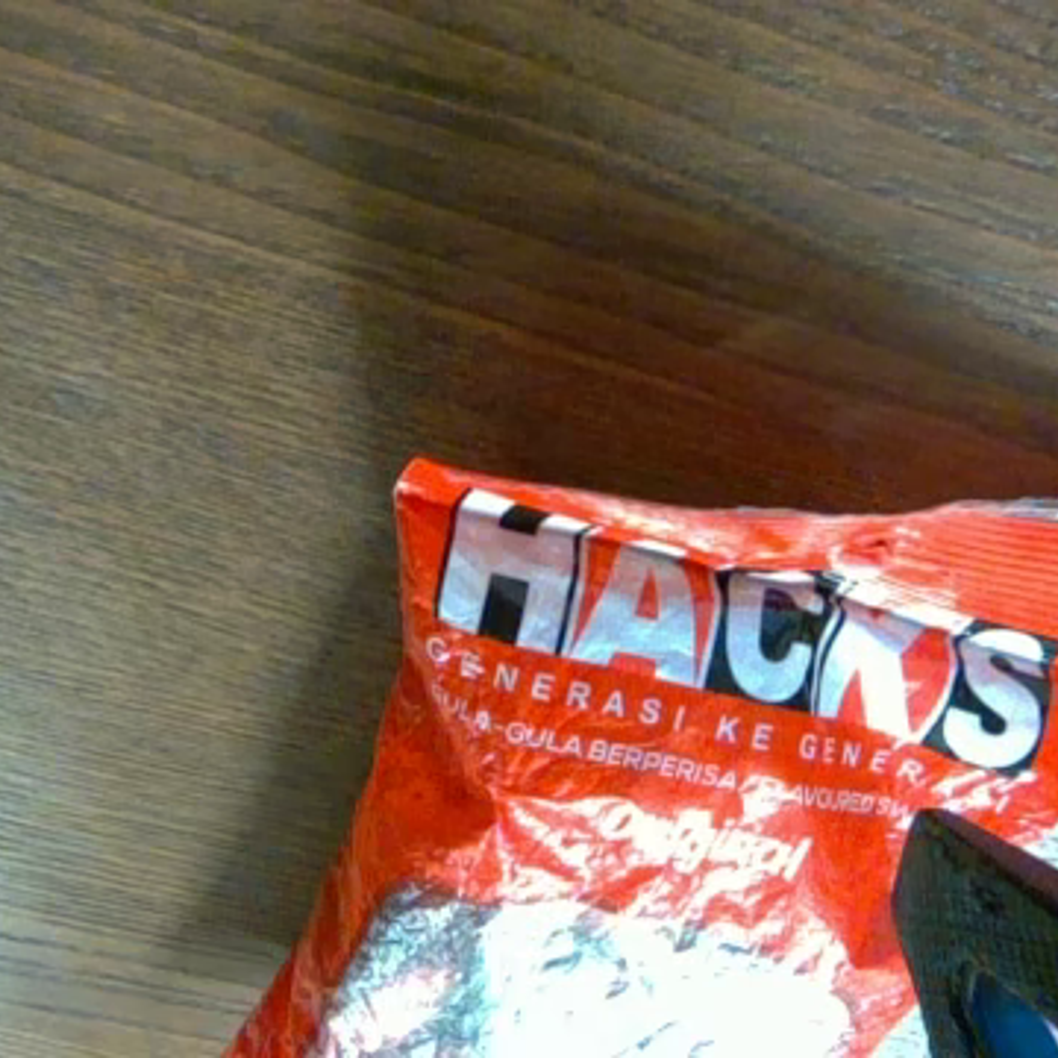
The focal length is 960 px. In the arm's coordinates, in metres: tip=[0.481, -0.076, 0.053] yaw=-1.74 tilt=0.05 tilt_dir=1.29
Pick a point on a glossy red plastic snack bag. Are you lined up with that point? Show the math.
Glossy red plastic snack bag: pixel (709, 686)
Where the gripper would land: (439, 690)
Error right in the picture ≈ 0.036 m
Error up in the picture ≈ 0.000 m
Picture right, in the arm's axes = (cos(yaw), sin(yaw)) = (cos(-1.74), sin(-1.74)) = (-0.168, -0.986)
Picture up, in the arm's axes = (-sin(yaw), cos(yaw)) = (0.986, -0.168)
Move = error right · picture right + error up · picture up = 0.036 · (-0.168, -0.986) + 0.000 · (0.986, -0.168) = (-0.006, -0.035) m
Goal = tip + move = (0.481, -0.076) + (-0.006, -0.035) = (0.475, -0.111) m
Length of the move = √((-0.006)² + (-0.035)²) = 0.036 m
Lined up (within 0.02 m)? 0.036 ≥ 0.02, so no
